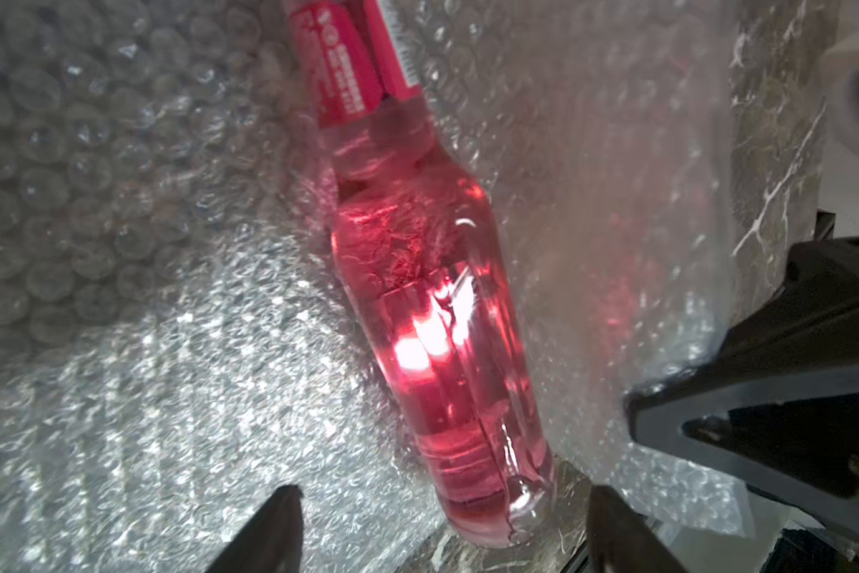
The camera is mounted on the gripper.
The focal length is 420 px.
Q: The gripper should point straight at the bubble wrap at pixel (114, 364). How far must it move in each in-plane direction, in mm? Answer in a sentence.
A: Move 96 mm to the left and 11 mm up.
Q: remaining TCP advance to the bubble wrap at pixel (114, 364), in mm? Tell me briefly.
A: Looks like 35 mm.
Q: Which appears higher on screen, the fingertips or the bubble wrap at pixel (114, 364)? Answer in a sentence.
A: In the image, the bubble wrap at pixel (114, 364) appears higher than the fingertips.
